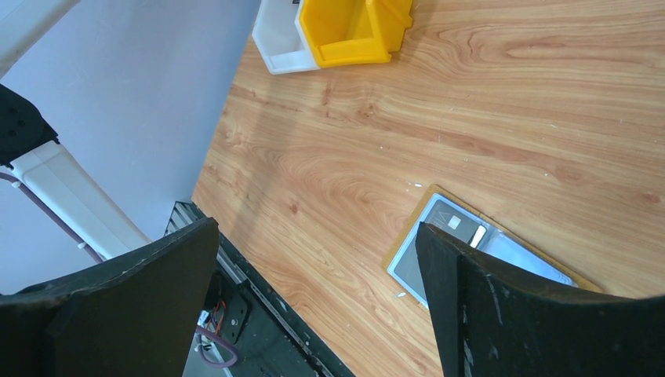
The distance from the camera to the card holder at <521, 253> is ten inches.
In the photo, the card holder at <521, 253> is found to the right of the gripper.
